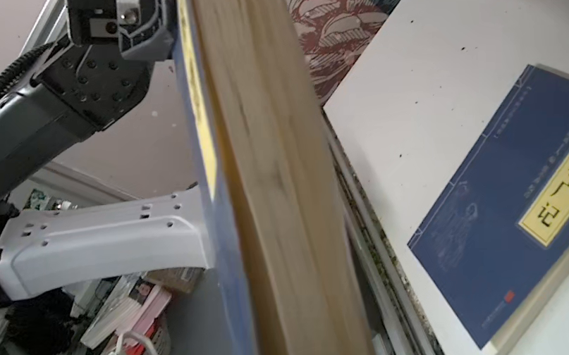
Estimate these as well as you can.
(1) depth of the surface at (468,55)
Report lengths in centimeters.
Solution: ~47.3 cm
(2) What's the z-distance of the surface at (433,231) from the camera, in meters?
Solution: ~0.418 m
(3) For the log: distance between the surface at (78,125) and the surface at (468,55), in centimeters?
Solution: ~36.9 cm
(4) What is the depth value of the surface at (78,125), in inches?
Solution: ~13.6 in
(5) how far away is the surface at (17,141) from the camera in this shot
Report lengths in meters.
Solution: ~0.353 m
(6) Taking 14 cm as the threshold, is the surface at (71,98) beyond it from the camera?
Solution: yes
